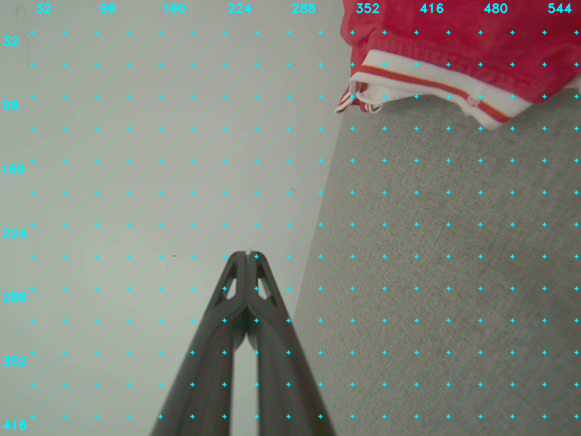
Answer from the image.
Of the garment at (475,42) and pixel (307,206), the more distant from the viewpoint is pixel (307,206).
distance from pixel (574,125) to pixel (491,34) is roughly 5 cm
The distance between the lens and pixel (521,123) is 15 cm.
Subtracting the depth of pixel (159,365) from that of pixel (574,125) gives -64 cm.
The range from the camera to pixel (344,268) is 31 cm.
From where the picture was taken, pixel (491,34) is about 13 cm away.
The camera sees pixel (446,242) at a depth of 18 cm.
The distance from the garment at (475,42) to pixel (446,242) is 10 cm.
